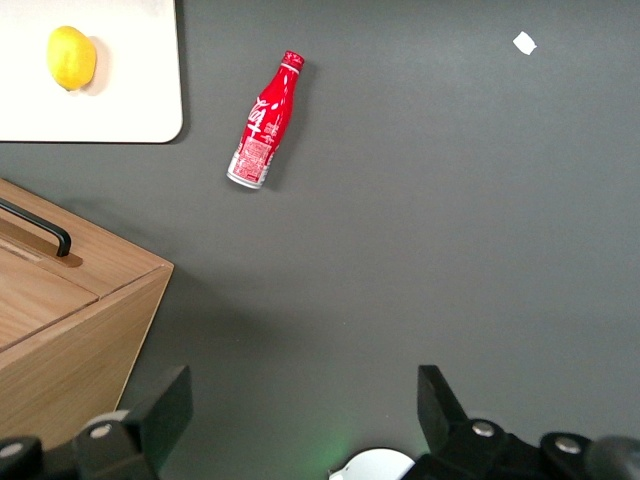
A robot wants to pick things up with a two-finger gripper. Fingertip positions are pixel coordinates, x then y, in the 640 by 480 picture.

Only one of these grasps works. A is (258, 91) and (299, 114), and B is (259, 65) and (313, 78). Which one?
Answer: A

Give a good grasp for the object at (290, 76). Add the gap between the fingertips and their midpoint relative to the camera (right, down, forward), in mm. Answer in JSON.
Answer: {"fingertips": [[247, 110], [293, 132]], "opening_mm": 71, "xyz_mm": [-75, -165, 535]}

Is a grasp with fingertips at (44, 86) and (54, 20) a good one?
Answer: No

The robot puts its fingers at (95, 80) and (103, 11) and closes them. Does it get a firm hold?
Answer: No

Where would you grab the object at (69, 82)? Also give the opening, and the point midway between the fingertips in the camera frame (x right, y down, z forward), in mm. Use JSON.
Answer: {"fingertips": [[73, 94], [79, 27]], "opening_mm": 90, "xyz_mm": [-349, -252, 537]}

